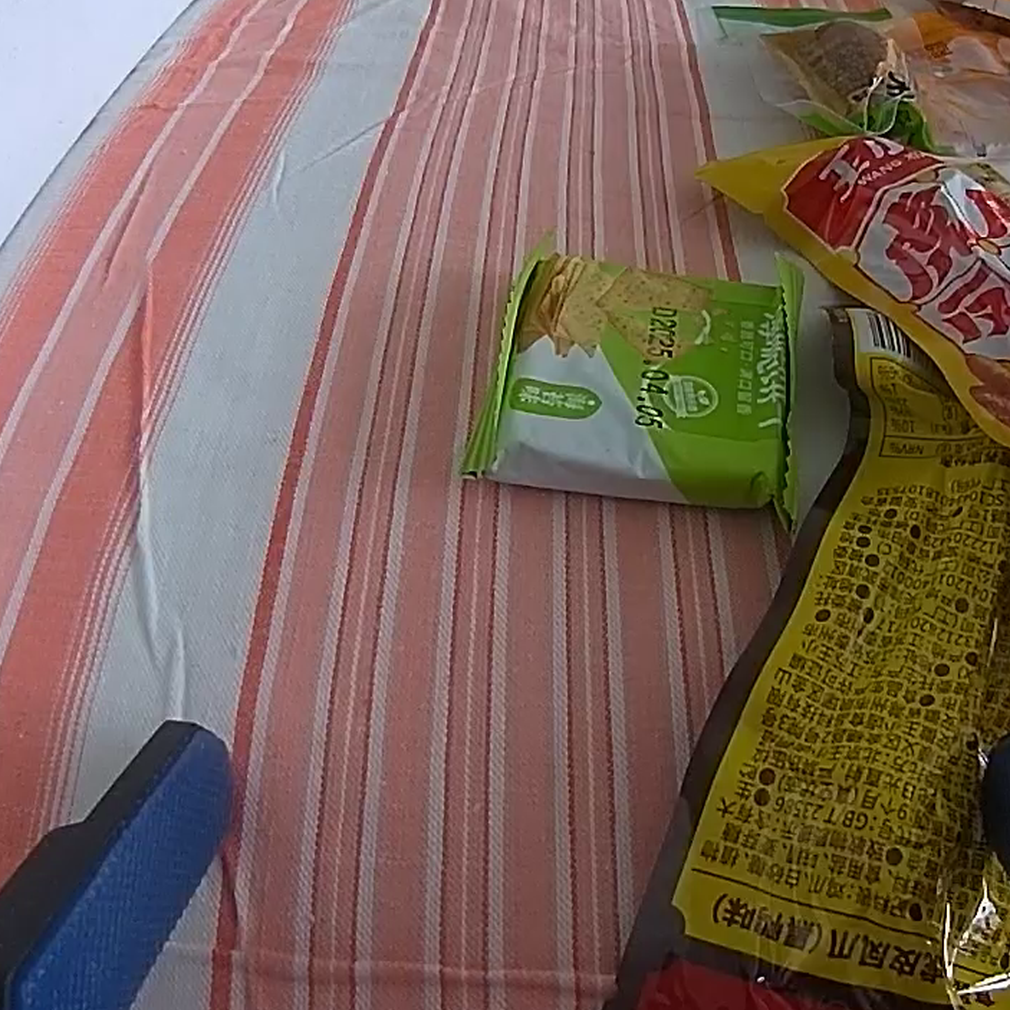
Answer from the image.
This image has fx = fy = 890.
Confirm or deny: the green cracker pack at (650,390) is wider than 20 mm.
Yes.
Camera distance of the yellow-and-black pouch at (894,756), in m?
Somewhere near 0.108 m.
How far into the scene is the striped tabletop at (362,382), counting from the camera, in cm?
Approximately 15.5 cm.
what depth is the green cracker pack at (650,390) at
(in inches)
Depth: 5.8 in.
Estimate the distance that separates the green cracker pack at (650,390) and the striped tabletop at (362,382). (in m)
Roughly 0.052 m in a straight line.
